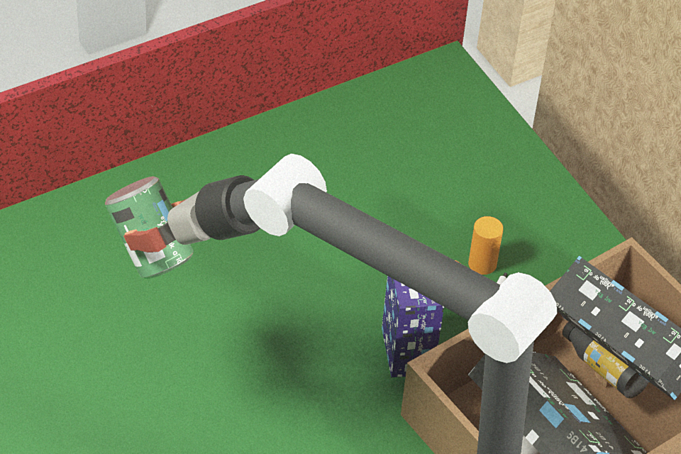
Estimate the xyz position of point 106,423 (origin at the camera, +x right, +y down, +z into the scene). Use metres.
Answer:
(-0.319, 0.268, 2.696)

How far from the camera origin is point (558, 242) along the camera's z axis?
9.680 feet

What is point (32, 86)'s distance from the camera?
9.193 feet

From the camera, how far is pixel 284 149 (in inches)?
119.89

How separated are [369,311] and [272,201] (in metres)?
0.636

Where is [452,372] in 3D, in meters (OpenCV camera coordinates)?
(0.154, 0.199, 2.718)

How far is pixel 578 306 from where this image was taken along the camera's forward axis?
2.687m

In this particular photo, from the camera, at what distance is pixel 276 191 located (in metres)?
2.242

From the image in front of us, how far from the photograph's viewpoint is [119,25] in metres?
4.026

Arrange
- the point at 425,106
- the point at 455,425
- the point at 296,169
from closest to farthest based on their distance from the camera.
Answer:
the point at 296,169, the point at 455,425, the point at 425,106

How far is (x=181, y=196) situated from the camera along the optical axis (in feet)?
9.750

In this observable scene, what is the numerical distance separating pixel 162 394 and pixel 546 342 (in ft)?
1.810

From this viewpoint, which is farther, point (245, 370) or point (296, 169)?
point (245, 370)

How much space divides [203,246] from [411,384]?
16.88 inches

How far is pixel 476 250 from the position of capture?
2870 millimetres

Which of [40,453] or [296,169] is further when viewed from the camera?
[40,453]

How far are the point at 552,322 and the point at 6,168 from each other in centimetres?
82.1
